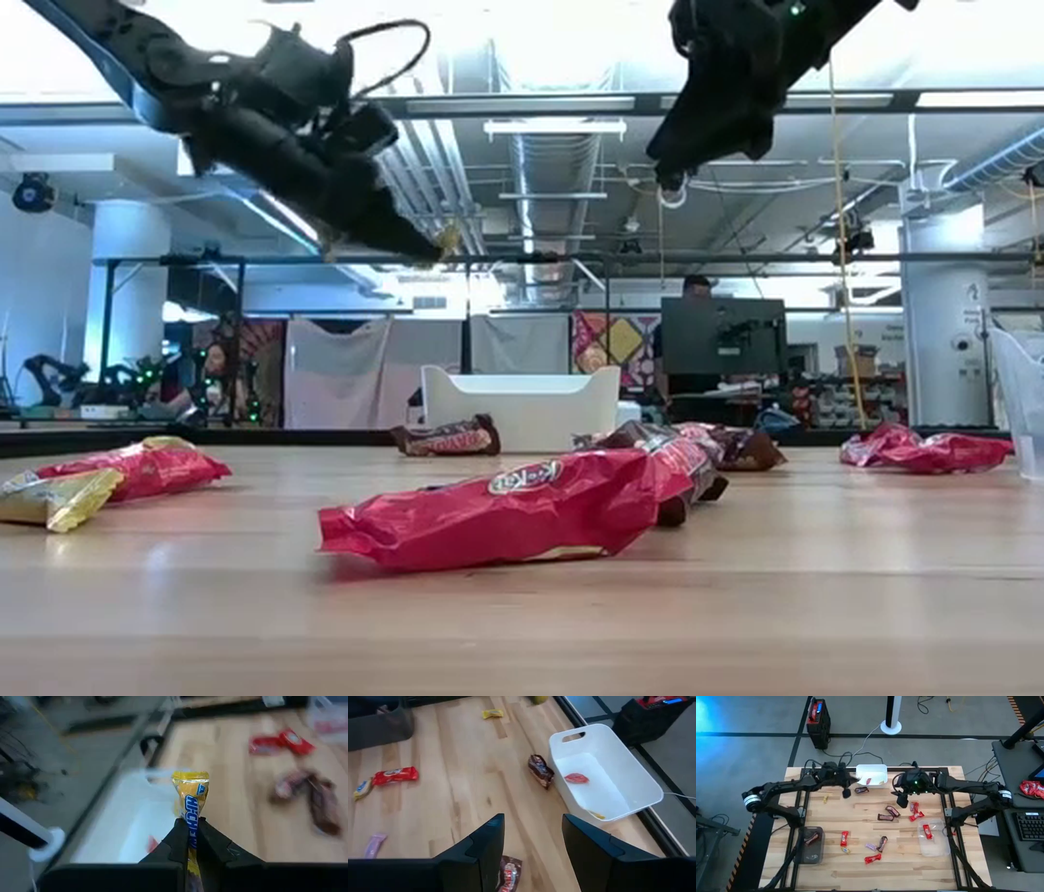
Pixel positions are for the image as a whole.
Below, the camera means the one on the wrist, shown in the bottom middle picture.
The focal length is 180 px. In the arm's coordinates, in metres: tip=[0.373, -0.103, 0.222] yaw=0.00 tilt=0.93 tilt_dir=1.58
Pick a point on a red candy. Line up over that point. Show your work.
Red candy: at (576, 778)
Going straight down, the gripper lands at: (528, 876)
Gap right in the picture ≈ 0.105 m
Gap up in the picture ≈ 0.189 m
Picture right, in the arm's axes = (cos(yaw), sin(yaw)) = (cos(0.00), sin(0.00)) = (1.000, 0.000)
Picture up, in the arm's axes = (-sin(yaw), cos(yaw)) = (0.000, 1.000)
Move = gap right × picture right + gap up × picture up = 0.105 × (1.000, 0.000) + 0.189 × (0.000, 1.000) = (0.105, 0.189) m
Target = tip + move = (0.373, -0.103) + (0.105, 0.189) = (0.478, 0.086) m
Length of the move = √(0.105² + 0.189²) = 0.216 m
Already lined up (within 0.02 m)? 0.216 ≥ 0.02, so no
